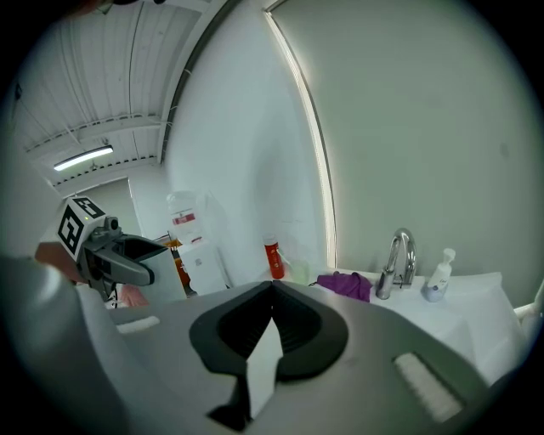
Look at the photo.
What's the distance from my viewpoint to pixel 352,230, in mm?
Its depth is about 515mm.
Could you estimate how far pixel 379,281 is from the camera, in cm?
That's 30.5cm.
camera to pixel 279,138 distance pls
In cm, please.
It's 45.6cm away.
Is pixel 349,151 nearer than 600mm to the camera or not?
Yes
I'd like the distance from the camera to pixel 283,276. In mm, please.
Somewhere near 559mm.
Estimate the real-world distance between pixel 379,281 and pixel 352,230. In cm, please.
25.4cm or so.
